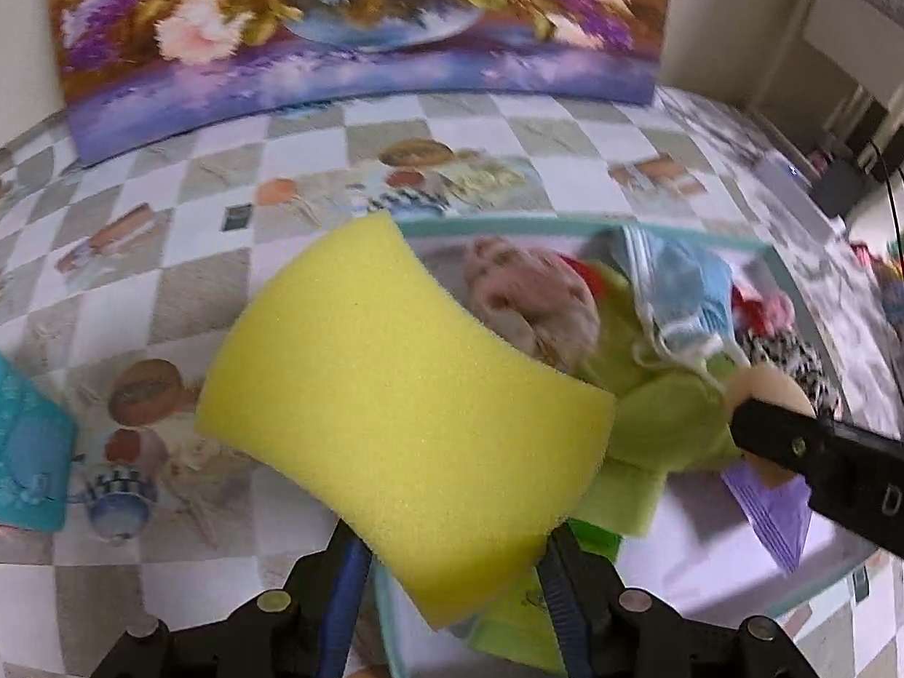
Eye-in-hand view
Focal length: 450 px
From the camera, how far is the yellow waisted foam sponge at column 399, row 406, in cm? around 10.1 cm
How wide does the hand have to open to take the yellow waisted foam sponge at column 399, row 406, in cm? around 5.9 cm
